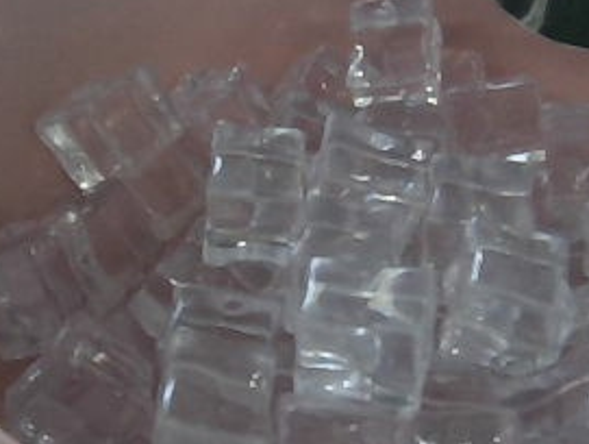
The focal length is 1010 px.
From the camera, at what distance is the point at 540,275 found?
0.667 ft

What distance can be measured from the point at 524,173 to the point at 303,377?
0.076 m

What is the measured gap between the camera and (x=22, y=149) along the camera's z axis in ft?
0.746

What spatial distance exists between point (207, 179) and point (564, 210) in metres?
0.081

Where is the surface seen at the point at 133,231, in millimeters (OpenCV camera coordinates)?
(-37, 2, 230)

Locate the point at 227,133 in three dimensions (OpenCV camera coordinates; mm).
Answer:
(-15, -19, 224)

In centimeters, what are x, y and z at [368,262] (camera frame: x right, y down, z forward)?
(1.5, 0.8, 20.1)

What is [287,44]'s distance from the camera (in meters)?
0.260

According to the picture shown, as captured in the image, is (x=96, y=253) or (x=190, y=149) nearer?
(x=96, y=253)

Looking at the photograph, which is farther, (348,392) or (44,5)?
(44,5)

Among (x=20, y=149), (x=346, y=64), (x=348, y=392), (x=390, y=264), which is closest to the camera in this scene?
(x=348, y=392)

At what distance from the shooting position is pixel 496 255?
204mm

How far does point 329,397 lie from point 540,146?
91mm

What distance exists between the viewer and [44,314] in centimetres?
20.4

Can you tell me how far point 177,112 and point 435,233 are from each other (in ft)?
0.233

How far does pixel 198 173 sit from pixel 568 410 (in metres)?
0.101

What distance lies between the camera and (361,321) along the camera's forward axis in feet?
0.622

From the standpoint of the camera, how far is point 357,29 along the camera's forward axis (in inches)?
9.96

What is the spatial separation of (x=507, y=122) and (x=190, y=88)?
0.077 m

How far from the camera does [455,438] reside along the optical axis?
0.585 ft

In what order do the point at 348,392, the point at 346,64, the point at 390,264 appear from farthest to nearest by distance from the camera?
1. the point at 346,64
2. the point at 390,264
3. the point at 348,392

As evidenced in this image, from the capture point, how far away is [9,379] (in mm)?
201
